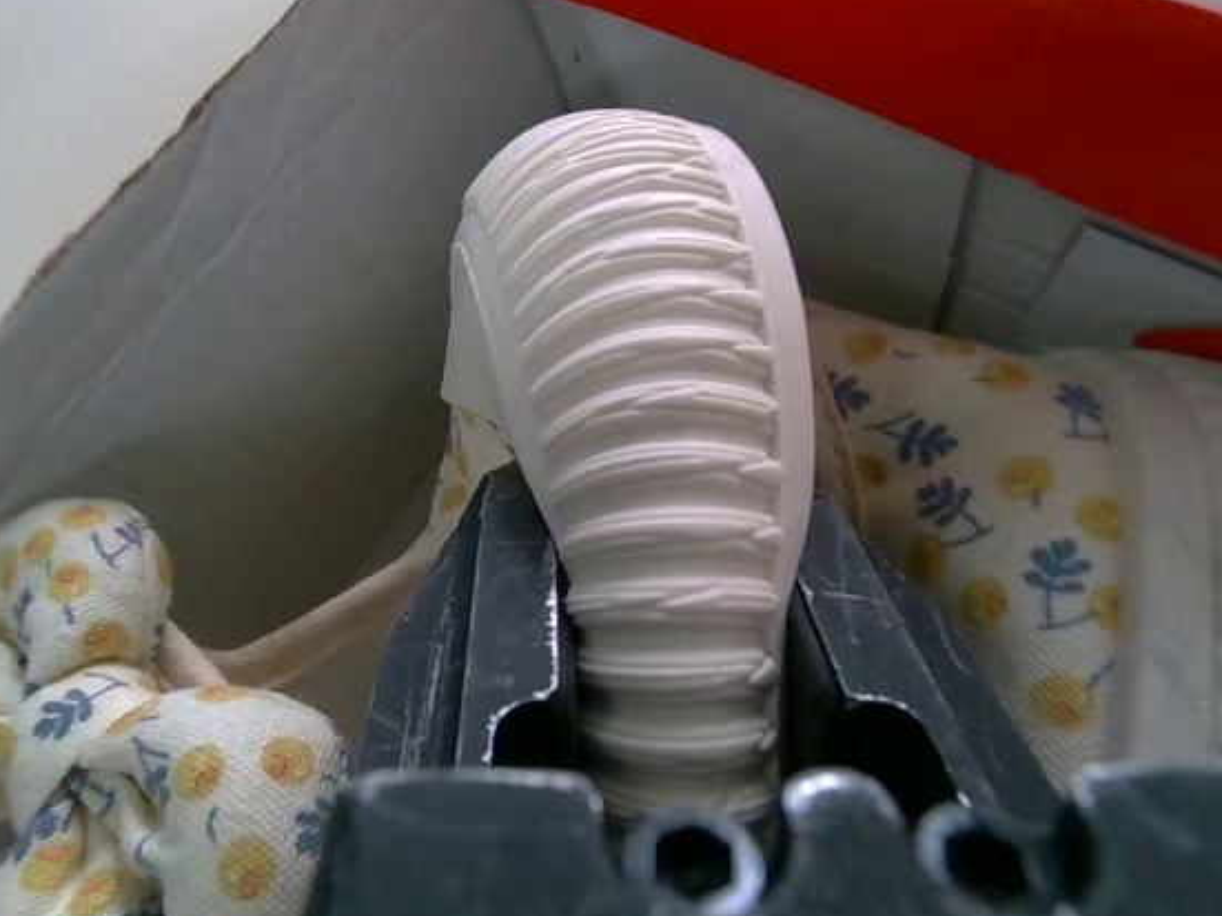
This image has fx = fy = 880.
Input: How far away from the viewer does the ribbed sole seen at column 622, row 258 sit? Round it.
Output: Estimated at 7 cm.
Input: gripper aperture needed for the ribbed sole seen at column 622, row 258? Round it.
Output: 2 cm or so.
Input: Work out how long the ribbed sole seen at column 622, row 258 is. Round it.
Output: Somewhere around 6 cm.
